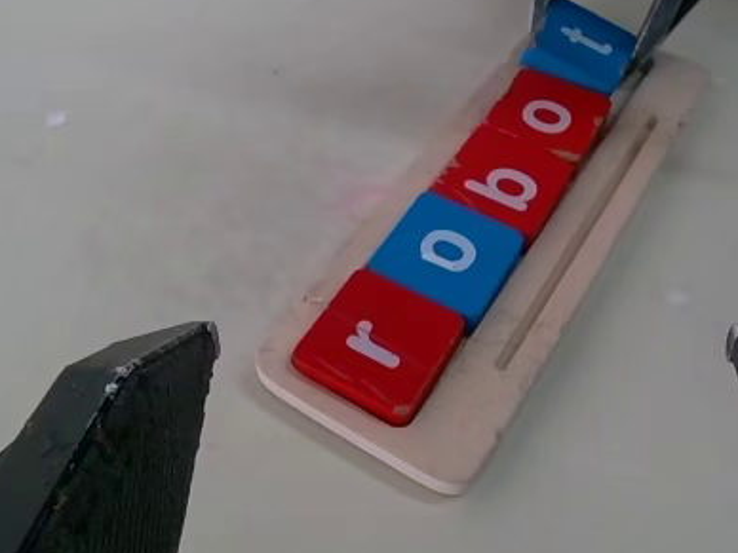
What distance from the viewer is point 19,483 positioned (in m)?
0.064

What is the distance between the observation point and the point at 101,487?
0.069 meters

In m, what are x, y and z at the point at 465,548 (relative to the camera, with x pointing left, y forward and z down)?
(-0.020, 0.157, 0.058)

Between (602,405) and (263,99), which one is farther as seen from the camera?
(263,99)

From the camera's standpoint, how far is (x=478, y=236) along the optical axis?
0.196 m

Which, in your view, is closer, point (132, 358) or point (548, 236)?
point (132, 358)

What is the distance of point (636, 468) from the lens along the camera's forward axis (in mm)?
168

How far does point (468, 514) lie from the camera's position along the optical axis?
0.161 m

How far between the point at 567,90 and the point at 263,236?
4.10 inches

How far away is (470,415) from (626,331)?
5.0 cm

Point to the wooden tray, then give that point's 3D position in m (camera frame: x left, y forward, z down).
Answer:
(548,301), at (-0.046, 0.189, 0.006)

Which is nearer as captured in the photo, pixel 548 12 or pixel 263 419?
pixel 263 419

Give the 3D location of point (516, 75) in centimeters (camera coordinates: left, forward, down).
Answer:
(-4.6, 23.3, -6.3)

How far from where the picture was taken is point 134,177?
0.705ft

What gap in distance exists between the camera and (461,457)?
0.166m

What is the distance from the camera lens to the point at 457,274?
0.189m

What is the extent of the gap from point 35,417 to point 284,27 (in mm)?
207

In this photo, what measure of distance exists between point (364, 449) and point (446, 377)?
1.01 inches
